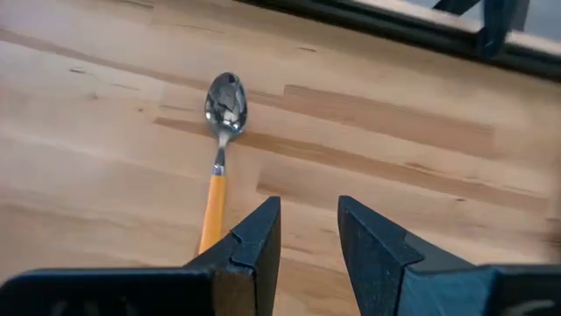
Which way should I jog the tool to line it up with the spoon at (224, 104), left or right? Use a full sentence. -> Horizontally, the spoon is offset from the gripper to the left.
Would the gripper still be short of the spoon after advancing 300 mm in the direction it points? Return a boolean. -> False
